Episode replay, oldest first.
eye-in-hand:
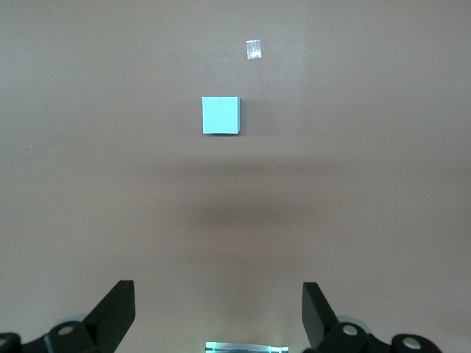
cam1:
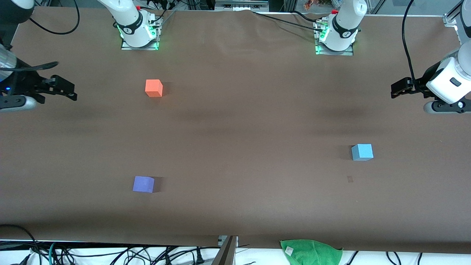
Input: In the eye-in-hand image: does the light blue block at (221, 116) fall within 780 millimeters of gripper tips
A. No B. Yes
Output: B. Yes
